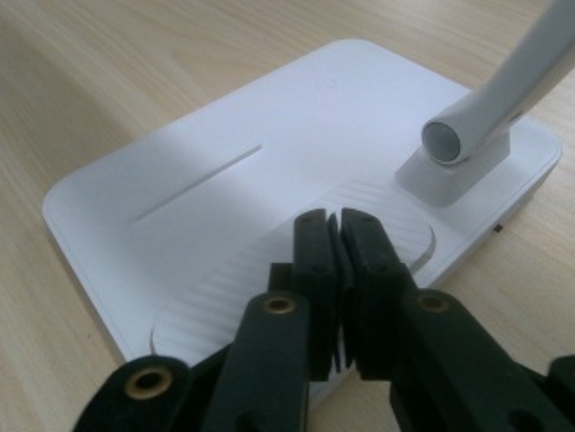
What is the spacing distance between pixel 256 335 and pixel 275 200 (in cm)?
8.1

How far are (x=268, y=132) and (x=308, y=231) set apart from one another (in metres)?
0.082

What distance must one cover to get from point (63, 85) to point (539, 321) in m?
0.243

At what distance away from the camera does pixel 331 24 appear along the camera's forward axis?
24.1 cm

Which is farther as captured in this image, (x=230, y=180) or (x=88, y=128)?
(x=88, y=128)

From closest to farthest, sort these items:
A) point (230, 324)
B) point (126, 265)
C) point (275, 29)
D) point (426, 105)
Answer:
point (230, 324) < point (126, 265) < point (426, 105) < point (275, 29)

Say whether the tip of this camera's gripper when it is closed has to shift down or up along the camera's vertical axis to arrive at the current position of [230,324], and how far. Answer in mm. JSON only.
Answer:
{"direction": "down", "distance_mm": 23}

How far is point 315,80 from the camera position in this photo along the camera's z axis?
0.183m

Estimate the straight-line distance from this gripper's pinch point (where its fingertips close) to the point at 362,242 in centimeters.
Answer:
2.9

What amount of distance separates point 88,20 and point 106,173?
0.507 feet

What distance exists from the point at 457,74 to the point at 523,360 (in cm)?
15.1

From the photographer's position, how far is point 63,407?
0.116 meters

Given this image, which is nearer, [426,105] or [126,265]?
[126,265]

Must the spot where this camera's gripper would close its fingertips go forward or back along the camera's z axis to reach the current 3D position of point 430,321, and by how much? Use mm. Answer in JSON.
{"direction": "back", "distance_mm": 50}

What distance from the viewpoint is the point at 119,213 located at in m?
0.142

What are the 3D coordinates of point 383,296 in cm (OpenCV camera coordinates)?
(1.8, 1.5, 7.3)

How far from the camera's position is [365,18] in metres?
0.244

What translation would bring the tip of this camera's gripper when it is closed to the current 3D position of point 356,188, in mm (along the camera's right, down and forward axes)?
(12, -16, 22)

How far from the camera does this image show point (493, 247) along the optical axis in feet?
0.470

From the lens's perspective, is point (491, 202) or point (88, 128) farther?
point (88, 128)

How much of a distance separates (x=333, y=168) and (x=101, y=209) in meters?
0.086

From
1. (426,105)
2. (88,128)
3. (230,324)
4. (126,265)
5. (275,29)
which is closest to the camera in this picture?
(230,324)

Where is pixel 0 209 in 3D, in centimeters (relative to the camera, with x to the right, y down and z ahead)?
(-11.7, -0.3, 16.1)

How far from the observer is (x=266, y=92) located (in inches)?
7.01

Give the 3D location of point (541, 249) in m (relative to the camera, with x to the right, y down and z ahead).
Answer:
(0.095, 0.012, 0.142)

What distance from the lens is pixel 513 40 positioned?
0.227m

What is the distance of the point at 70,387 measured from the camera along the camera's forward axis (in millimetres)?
119
